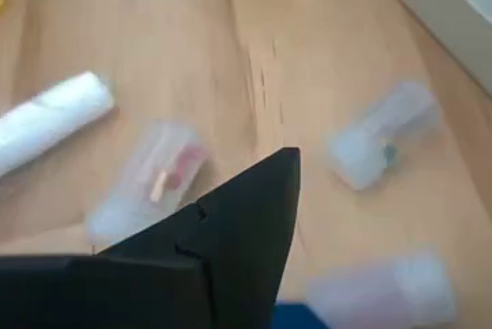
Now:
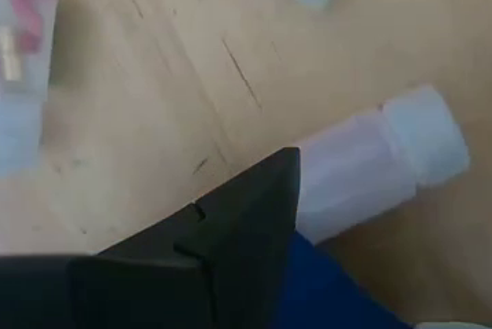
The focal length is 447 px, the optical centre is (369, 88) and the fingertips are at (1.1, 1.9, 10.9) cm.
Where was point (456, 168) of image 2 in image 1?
[445, 317]
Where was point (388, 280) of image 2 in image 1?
out of view
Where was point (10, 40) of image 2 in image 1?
[164, 178]
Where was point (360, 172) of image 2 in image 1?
[374, 301]
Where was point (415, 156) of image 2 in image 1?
[417, 301]
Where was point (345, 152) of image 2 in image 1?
[365, 286]
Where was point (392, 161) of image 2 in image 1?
[400, 300]
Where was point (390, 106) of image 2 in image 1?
[403, 260]
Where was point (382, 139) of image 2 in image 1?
[394, 282]
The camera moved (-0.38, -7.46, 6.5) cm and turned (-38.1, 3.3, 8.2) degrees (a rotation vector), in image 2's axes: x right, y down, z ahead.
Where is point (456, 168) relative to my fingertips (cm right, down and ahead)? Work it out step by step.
Match in image 1: (445, 317)
Lens distortion: small
Without the rotation = (445, 317) rotated by (38.1, -3.3, -8.2) degrees = (421, -8)
Disparity in y = -8 − 168 = -176 px
Pixels from centre = -8 − 88 = -96 px
Depth = (focal length × move down − pixels from centre × move ahead) ÷ disparity = (447 × (-7.46) − (-96) × 6.5) ÷ (-176) = (-3334.62 − (-624)) ÷ (-176) = -2710.62 ÷ (-176) = 15.4 cm
Right of the camera = (x − centre x) × depth ÷ focal length = (456 − 369) × 15.4 ÷ 447 = 3.0 cm
Down from the camera = (y − centre y) × depth ÷ focal length = (168 − 88) × 15.4 ÷ 447 = 2.8 cm
Offset = (right, down, depth) − fingertips = (3.0, 2.8, 15.4) − (1.1, 1.9, 10.9) = (1.9, 0.9, 4.5) cm
If I closed now, would that point be between the fingertips? no
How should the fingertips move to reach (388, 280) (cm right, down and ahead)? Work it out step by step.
Match in image 1: out of view, so can't triangulate
Estimated depth ≈ 17.2 cm
Right of the camera = (x − centre x) × depth ÷ focal length = (388 − 369) × 17.2 ÷ 447 = 0.7 cm
Down from the camera = (y − centre y) × depth ÷ focal length = (280 − 88) × 17.2 ÷ 447 = 7.4 cm
Offset = (right, down, depth) − fingertips = (0.7, 7.4, 17.2) − (1.1, 1.9, 10.9) = (-0.4, 5.5, 6.3) cm
If I closed now, would that point be between the fingertips? no
